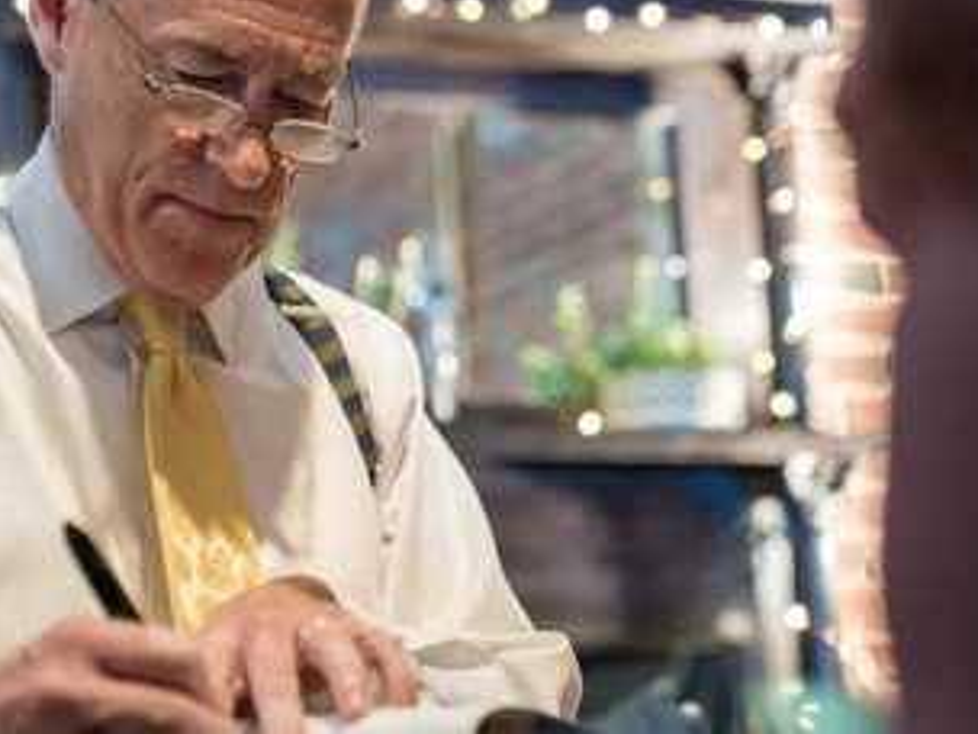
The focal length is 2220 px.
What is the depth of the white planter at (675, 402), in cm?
399.0
